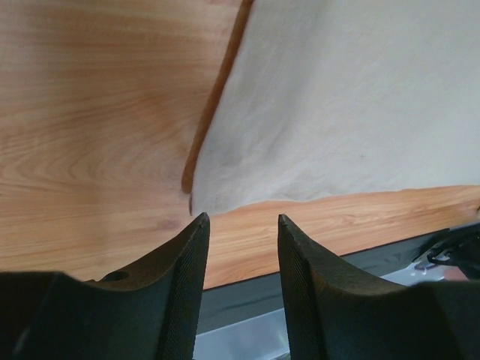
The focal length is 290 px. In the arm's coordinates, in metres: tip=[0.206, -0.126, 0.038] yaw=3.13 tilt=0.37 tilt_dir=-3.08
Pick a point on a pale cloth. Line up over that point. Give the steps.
Pale cloth: at (350, 97)
Going straight down, the gripper lands at: (223, 179)
Error right in the picture ≈ 0.074 m
Error up in the picture ≈ 0.039 m
Picture right, in the arm's axes = (cos(yaw), sin(yaw)) = (cos(3.13), sin(3.13)) = (-1.000, 0.012)
Picture up, in the arm's axes = (-sin(yaw), cos(yaw)) = (-0.012, -1.000)
Move = error right × picture right + error up × picture up = 0.074 × (-1.000, 0.012) + 0.039 × (-0.012, -1.000) = (-0.074, -0.038) m
Goal = tip + move = (0.206, -0.126) + (-0.074, -0.038) = (0.132, -0.164) m
Distance to move = √((-0.074)² + (-0.038)²) = 0.083 m
Lined up before the move (within 0.02 m)? 0.083 ≥ 0.02, so no
